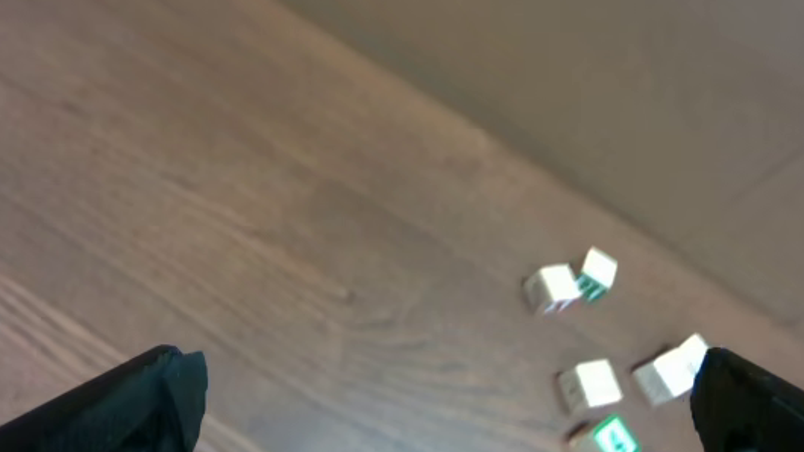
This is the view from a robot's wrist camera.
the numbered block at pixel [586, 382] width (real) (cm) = 4.3
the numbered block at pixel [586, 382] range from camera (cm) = 36.6
